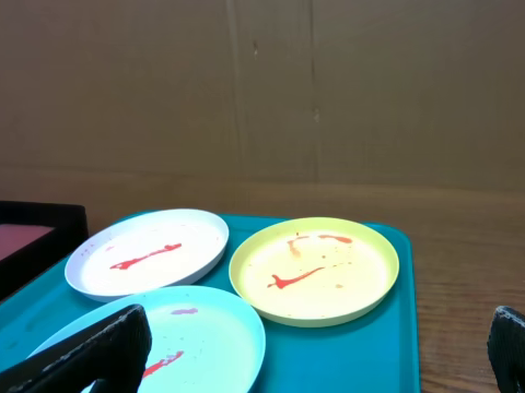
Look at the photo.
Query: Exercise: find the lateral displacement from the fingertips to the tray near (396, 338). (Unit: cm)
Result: Right by 7 cm
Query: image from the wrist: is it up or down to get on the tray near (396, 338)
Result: Down
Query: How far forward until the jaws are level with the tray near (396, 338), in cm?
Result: ~16 cm
